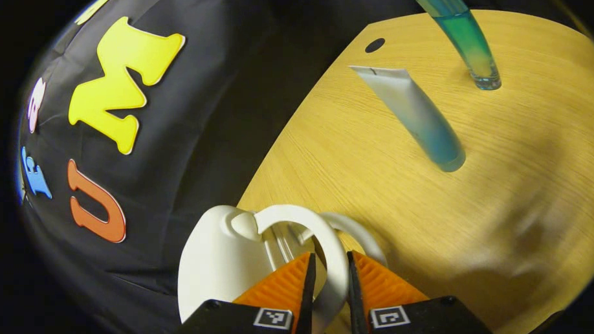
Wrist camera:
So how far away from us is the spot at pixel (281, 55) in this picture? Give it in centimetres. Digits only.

43.0

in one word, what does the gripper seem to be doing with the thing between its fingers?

grasping

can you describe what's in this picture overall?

a gripper with orange and black fingers is at the handle of a white pitcher-like container by a light wooden table. a white-and-blue tube and a teal bottle are on the table, and colorful letters are stuck on a black cloth behind it.

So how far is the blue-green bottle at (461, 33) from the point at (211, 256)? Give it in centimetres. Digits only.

27.6

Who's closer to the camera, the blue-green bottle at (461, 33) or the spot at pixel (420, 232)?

blue-green bottle at (461, 33)

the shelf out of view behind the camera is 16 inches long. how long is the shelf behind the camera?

16 inches

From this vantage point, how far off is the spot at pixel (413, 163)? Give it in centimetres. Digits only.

18.5

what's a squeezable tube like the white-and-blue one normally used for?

it's normally used to hold and squeeze out something like a cream, gel or lotion.

